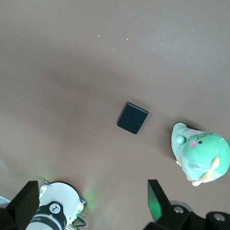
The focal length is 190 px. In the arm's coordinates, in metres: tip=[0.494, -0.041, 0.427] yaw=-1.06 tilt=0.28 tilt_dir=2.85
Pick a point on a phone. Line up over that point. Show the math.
Phone: at (133, 118)
Where the gripper would land: (129, 92)
Error right in the image ≈ 0.014 m
Error up in the image ≈ -0.079 m
Image right, in the arm's axes = (cos(yaw), sin(yaw)) = (cos(-1.06), sin(-1.06)) = (0.489, -0.872)
Image up, in the arm's axes = (-sin(yaw), cos(yaw)) = (0.872, 0.489)
Move = error right × image right + error up × image up = 0.014 × (0.489, -0.872) + (-0.079) × (0.872, 0.489) = (-0.062, -0.051) m
Target = tip + move = (0.494, -0.041) + (-0.062, -0.051) = (0.432, -0.092) m
Distance to move = √((-0.062)² + (-0.051)²) = 0.080 m
Lined up already (within 0.02 m)? 0.080 ≥ 0.02, so no
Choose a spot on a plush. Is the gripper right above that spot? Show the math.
Plush: at (200, 156)
Where the gripper would land: (129, 92)
Error right in the image ≈ 0.173 m
Error up in the image ≈ -0.108 m
Image right, in the arm's axes = (cos(yaw), sin(yaw)) = (cos(-1.06), sin(-1.06)) = (0.489, -0.872)
Image up, in the arm's axes = (-sin(yaw), cos(yaw)) = (0.872, 0.489)
Move = error right × image right + error up × image up = 0.173 × (0.489, -0.872) + (-0.108) × (0.872, 0.489) = (-0.010, -0.204) m
Target = tip + move = (0.494, -0.041) + (-0.010, -0.204) = (0.484, -0.245) m
Distance to move = √((-0.010)² + (-0.204)²) = 0.204 m
Lined up (within 0.02 m)? 0.204 ≥ 0.02, so no
